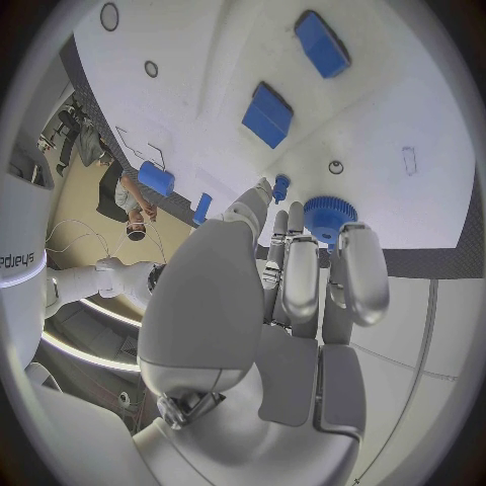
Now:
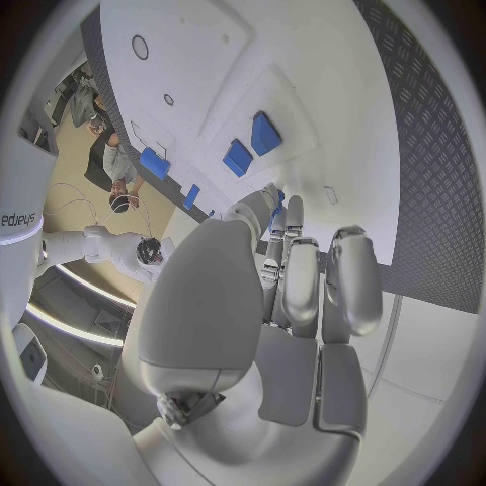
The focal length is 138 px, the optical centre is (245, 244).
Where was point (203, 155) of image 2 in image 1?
[209, 145]
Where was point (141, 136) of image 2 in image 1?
[133, 145]
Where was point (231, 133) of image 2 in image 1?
[250, 81]
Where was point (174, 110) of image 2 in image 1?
[161, 83]
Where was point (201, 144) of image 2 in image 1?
[206, 127]
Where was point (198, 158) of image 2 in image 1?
[205, 153]
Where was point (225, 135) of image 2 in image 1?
[240, 90]
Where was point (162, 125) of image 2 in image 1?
[152, 120]
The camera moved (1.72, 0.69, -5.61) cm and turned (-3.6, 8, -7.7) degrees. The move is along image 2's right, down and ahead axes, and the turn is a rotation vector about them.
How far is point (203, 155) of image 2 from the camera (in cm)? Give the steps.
Same point in image 1: (209, 145)
Lens distortion: too large to triangulate
Depth by eye ~ 16.0 cm
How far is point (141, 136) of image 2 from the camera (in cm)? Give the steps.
Same point in image 1: (133, 145)
Lens distortion: too large to triangulate
Depth by eye ~ 14.7 cm
